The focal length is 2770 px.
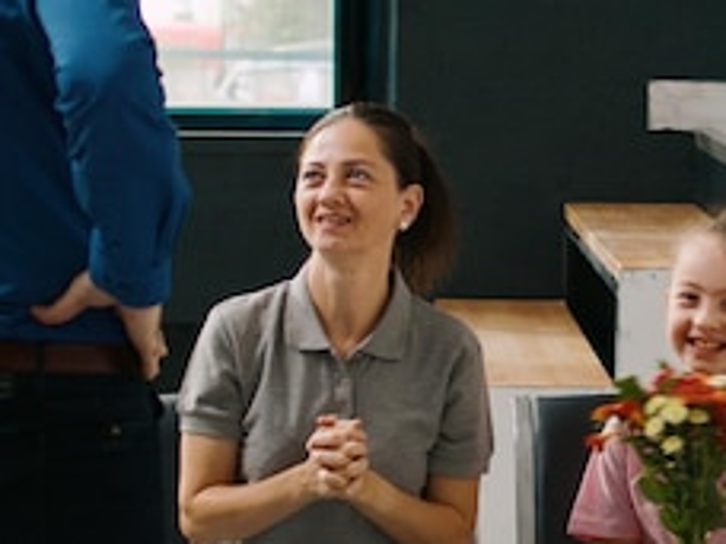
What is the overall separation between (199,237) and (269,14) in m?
0.56

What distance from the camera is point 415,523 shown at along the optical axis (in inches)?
141

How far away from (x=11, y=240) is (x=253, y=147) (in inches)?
139

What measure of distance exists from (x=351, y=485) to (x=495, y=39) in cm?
292

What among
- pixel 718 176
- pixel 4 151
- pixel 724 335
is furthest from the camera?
pixel 718 176

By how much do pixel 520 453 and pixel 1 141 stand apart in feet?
3.60

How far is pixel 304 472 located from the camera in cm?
355

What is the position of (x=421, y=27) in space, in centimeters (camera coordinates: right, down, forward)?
(13, -56, 630)

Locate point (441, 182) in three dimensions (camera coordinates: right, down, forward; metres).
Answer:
(0.11, -0.13, 3.90)

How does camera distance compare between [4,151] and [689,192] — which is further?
[689,192]

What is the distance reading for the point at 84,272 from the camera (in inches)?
115

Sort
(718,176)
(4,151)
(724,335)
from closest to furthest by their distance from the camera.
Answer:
(4,151), (724,335), (718,176)

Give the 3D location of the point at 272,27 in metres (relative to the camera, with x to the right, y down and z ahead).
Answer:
(-0.21, -0.58, 6.54)

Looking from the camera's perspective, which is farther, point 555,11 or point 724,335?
point 555,11

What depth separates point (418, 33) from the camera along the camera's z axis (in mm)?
6299

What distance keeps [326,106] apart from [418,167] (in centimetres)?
269

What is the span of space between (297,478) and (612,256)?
1782 mm

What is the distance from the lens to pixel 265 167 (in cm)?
644

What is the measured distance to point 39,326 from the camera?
294 cm

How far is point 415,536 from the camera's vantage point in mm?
3591

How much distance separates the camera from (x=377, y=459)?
144 inches

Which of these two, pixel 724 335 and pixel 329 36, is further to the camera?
pixel 329 36

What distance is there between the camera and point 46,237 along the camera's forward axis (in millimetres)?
2921
